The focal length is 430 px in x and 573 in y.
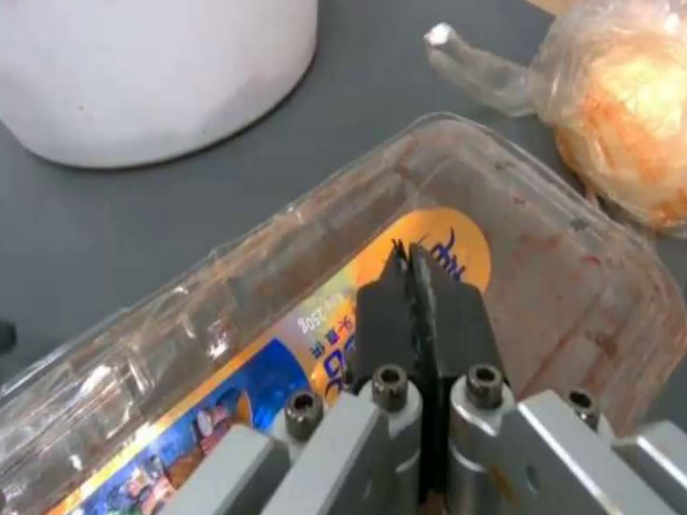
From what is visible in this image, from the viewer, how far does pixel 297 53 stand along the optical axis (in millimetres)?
256

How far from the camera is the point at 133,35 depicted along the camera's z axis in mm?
195

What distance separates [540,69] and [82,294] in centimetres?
21.9

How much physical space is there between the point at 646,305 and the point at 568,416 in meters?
0.101

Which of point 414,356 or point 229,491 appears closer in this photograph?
point 229,491

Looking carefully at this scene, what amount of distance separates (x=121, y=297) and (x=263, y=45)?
120mm

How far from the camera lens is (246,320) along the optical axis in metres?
0.173

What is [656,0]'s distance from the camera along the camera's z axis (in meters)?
0.163

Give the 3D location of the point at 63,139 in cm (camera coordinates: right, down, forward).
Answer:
(-14.0, -4.4, 22.7)

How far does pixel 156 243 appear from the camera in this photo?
205 millimetres

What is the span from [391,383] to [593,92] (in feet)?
0.455

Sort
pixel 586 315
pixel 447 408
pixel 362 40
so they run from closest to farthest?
pixel 447 408, pixel 586 315, pixel 362 40

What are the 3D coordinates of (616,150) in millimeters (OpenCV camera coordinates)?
(109, -32, 165)

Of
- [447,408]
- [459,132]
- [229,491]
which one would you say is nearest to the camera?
[229,491]

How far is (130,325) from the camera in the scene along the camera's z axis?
172 mm

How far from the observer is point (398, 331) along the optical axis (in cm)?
11.3

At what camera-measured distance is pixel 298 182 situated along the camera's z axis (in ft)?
0.730

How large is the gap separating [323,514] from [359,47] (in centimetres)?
25.7

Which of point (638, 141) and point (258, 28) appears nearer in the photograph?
point (638, 141)

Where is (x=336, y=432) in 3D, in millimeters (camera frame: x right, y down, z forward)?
(-1, 24, 78)

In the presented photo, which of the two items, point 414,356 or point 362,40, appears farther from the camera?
point 362,40

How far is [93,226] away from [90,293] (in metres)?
0.036

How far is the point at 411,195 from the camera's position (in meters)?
0.199
